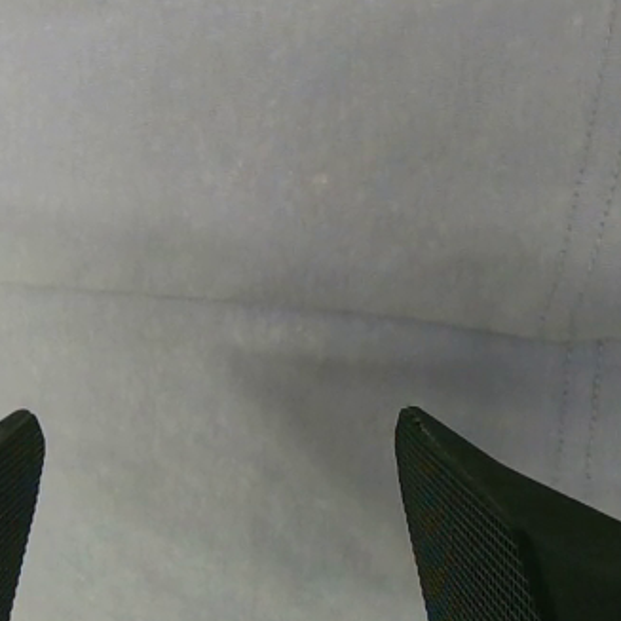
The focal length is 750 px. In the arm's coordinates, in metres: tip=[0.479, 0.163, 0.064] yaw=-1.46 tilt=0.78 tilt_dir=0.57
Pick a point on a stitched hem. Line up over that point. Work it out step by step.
Stitched hem: pixel (620, 95)
Going straight down, the gripper lands at: (291, 373)
Gap right in the image ~ 0.070 m
Gap up in the image ~ 0.064 m
Image right, in the arm's axes = (cos(yaw), sin(yaw)) = (cos(-1.46), sin(-1.46)) = (0.111, -0.994)
Image up, in the arm's axes = (-sin(yaw), cos(yaw)) = (0.994, 0.111)
Move = gap right * image right + gap up * image up = 0.070 * (0.111, -0.994) + 0.064 * (0.994, 0.111) = (0.071, -0.062) m
Target = tip + move = (0.479, 0.163) + (0.071, -0.062) = (0.550, 0.101) m
Length of the move = sqrt(0.071**2 + (-0.062)**2) = 0.094 m
Already lined up (within 0.02 m)? 0.094 >= 0.02, so no
